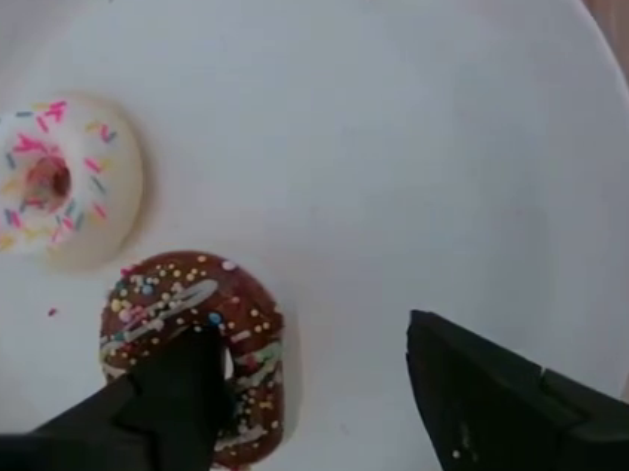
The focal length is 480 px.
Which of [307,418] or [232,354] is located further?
[307,418]

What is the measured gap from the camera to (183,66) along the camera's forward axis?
0.136 meters

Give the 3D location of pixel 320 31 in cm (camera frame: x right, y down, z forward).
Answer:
(0.1, -5.5, 13.2)

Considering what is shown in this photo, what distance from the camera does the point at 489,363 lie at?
0.262 ft

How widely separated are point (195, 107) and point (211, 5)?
0.095ft

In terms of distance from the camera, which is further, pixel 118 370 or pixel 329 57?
pixel 329 57

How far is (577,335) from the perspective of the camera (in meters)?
0.126

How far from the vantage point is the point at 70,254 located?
0.416 feet

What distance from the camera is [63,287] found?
0.140 m

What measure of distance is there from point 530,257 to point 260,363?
0.074m

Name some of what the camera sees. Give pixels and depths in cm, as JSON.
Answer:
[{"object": "white-pink donut", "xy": [55, 180], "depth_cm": 13.7}]

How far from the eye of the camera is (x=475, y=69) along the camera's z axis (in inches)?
5.03

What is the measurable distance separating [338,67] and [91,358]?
11.2 cm

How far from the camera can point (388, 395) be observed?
134mm

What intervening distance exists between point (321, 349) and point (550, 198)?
0.233 ft

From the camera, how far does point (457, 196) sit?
0.130m

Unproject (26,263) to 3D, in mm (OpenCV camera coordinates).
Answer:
(-88, 9, 139)

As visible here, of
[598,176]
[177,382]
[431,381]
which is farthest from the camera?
[598,176]
